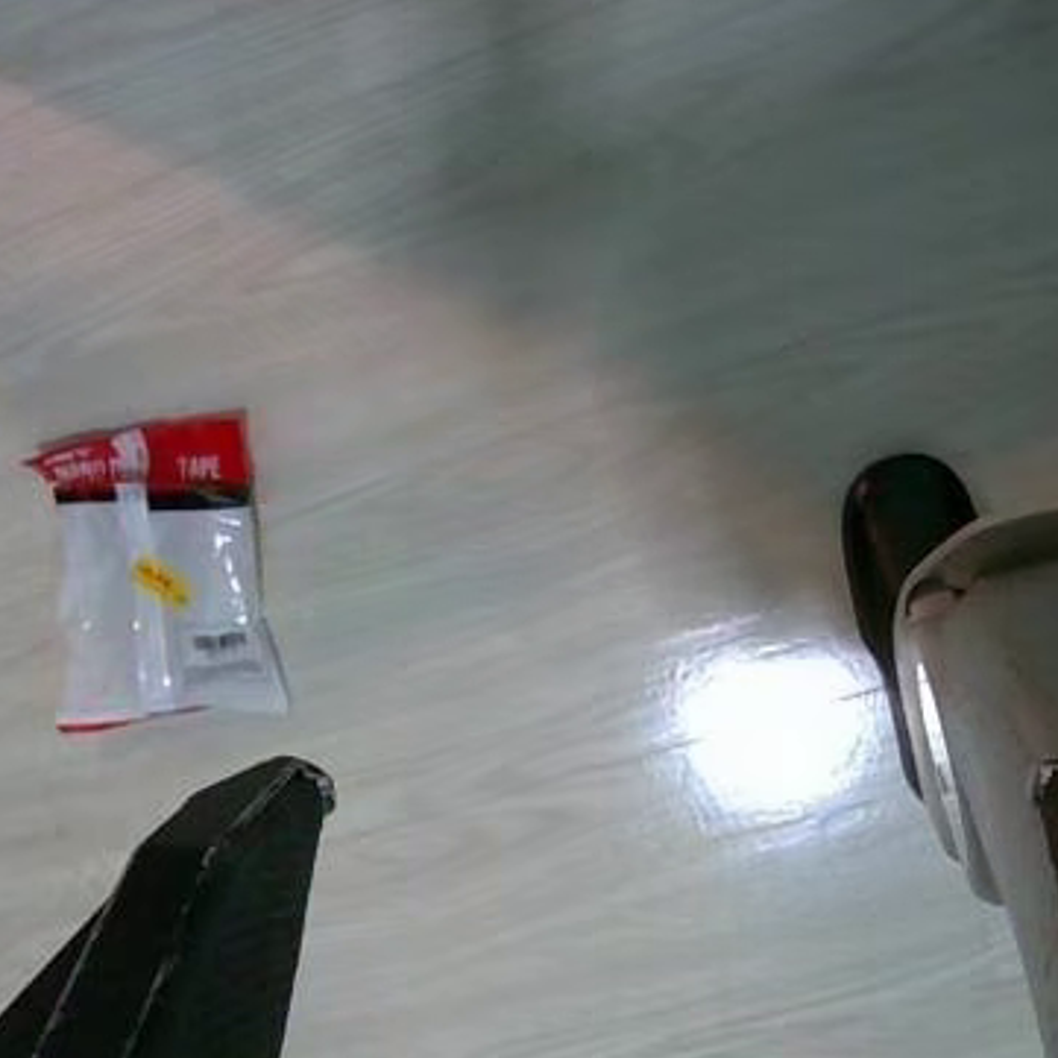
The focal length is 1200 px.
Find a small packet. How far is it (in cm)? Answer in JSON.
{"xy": [156, 499], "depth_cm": 63.1}
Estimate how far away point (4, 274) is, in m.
0.625
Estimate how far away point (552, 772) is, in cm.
66.1
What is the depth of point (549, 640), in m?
0.643
